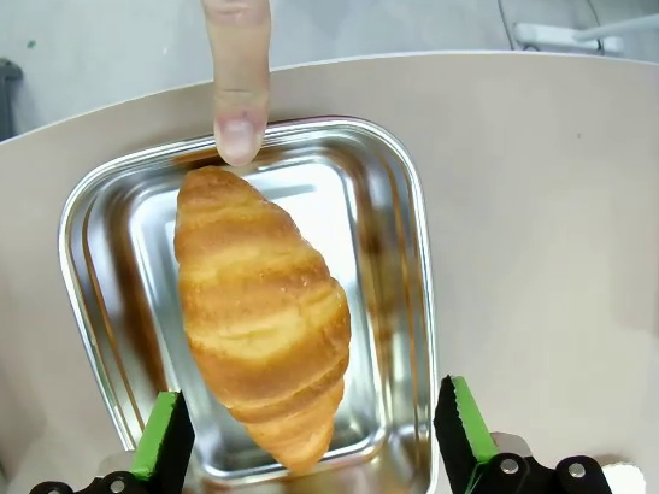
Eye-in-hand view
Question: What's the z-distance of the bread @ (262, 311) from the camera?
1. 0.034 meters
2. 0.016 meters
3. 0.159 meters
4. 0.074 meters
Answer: 3.

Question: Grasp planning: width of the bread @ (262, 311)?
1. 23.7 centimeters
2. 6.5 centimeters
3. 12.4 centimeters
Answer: 2.

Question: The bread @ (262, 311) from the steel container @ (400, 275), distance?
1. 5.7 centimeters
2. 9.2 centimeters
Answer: 1.

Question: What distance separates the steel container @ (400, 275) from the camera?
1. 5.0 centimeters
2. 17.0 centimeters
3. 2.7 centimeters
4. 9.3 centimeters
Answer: 2.

